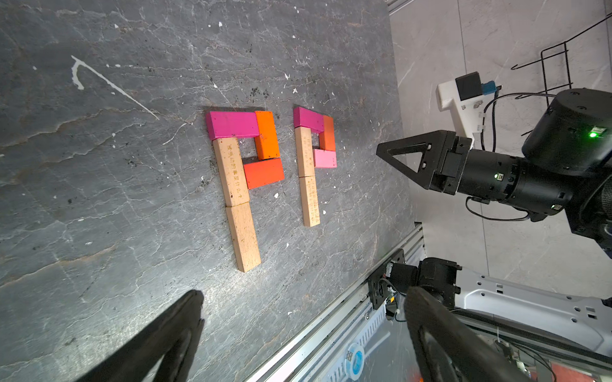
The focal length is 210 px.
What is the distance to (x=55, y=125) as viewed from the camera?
0.162 m

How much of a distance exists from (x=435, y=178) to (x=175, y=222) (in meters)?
0.291

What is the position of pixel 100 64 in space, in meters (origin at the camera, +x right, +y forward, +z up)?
(-0.174, 0.182, 0.094)

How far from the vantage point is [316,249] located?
35.8 centimetres

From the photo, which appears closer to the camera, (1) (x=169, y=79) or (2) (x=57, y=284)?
(2) (x=57, y=284)

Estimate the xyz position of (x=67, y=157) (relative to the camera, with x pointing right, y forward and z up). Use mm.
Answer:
(-183, 165, 18)

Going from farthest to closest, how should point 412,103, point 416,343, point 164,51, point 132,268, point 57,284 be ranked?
point 412,103 > point 164,51 > point 132,268 > point 57,284 > point 416,343

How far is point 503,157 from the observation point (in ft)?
0.801

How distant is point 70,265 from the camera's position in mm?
162

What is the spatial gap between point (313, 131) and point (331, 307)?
287 millimetres

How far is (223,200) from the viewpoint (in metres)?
0.250

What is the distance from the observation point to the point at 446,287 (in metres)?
0.421

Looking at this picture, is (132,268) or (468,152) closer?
(132,268)

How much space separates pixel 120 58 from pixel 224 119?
9.7cm

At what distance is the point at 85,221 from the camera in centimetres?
16.9

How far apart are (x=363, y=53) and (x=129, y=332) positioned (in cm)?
62.9

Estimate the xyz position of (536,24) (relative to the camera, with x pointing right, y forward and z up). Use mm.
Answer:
(575, 527, 367)

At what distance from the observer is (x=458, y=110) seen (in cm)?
25.6

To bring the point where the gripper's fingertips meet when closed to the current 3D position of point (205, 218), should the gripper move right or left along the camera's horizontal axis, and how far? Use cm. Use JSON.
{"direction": "left", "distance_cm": 10.9}

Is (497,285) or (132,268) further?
(497,285)

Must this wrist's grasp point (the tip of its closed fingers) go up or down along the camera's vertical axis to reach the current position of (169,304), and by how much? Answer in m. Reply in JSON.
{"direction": "down", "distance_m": 0.059}

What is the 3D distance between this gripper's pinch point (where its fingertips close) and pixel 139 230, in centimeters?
17.9

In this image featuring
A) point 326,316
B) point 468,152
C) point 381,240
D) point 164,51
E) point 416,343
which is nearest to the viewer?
point 416,343

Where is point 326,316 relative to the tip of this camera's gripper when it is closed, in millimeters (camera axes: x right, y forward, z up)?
(37, 270, -163)

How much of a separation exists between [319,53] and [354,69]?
5.10 inches

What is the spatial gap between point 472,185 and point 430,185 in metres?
0.047

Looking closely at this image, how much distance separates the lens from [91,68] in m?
0.177
